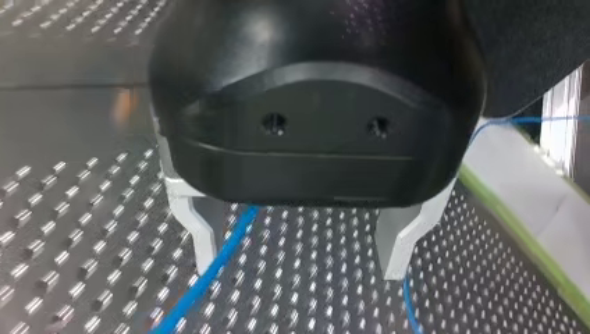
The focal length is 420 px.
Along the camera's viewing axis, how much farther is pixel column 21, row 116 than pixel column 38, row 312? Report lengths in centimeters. 5.0
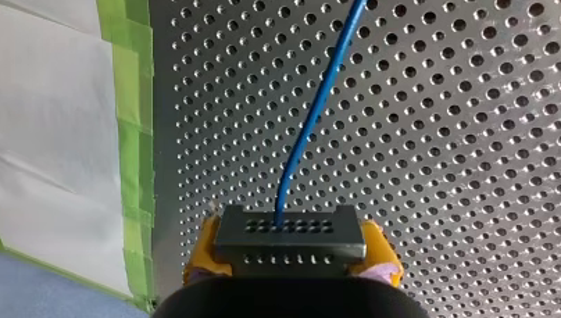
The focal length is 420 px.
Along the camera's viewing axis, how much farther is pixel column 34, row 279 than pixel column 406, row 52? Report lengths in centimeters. 42.0
